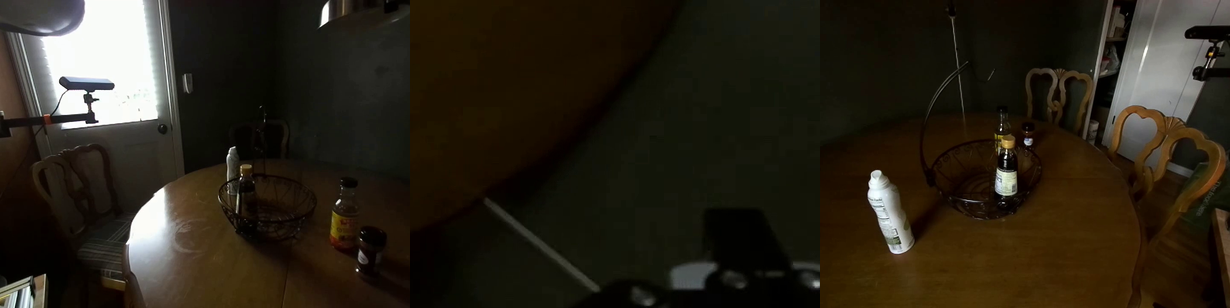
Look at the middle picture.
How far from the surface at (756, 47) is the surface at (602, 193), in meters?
~0.314 m
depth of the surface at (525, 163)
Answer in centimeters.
About 94.2 cm.
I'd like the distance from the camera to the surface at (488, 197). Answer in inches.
Roughly 36.3 in.
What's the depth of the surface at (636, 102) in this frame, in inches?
Close to 40.0 in.
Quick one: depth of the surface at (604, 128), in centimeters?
Looks like 101.5 cm.
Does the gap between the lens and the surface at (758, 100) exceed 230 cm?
nope
